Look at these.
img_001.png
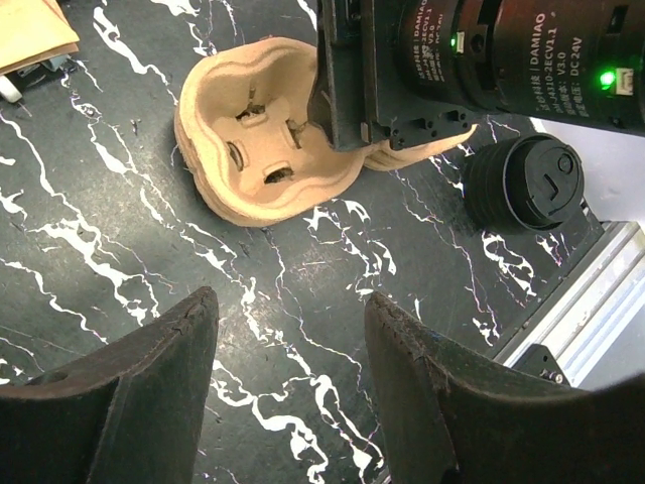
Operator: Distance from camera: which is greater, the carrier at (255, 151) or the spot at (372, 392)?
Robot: The spot at (372, 392)
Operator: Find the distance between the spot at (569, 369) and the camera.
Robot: Around 47.7 cm
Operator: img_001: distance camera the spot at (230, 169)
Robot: Around 25.9 cm
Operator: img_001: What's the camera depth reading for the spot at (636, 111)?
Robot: Around 12.0 cm
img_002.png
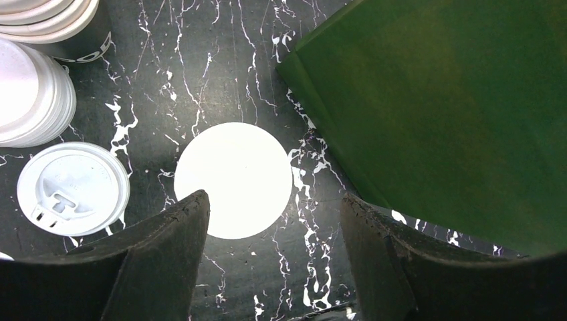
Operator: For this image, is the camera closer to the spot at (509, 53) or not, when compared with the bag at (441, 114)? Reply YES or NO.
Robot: YES
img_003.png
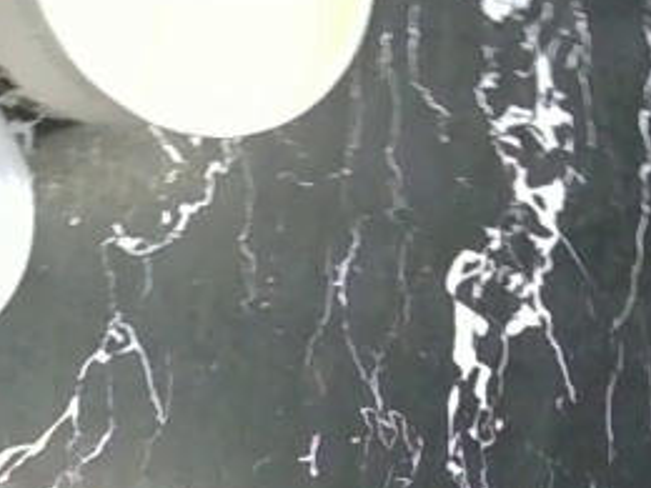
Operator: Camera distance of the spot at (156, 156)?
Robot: Around 36.9 cm
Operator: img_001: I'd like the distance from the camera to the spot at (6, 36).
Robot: Around 23.7 cm
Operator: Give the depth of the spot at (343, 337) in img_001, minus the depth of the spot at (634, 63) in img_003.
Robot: -12.1 cm
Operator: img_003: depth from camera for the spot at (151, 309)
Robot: Around 36.8 cm
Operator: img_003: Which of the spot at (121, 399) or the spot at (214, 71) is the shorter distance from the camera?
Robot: The spot at (214, 71)
